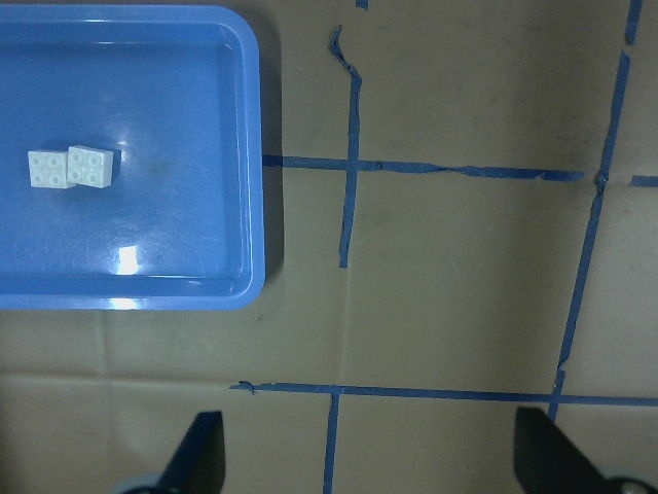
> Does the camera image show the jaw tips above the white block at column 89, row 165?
No.
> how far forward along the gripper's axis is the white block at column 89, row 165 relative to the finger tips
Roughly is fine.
Approximately 28 cm.
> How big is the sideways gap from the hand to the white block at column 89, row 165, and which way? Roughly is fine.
Left by 23 cm.
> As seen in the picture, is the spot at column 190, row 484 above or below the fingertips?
Below.
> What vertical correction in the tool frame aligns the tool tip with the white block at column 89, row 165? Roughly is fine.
Up by 11 cm.
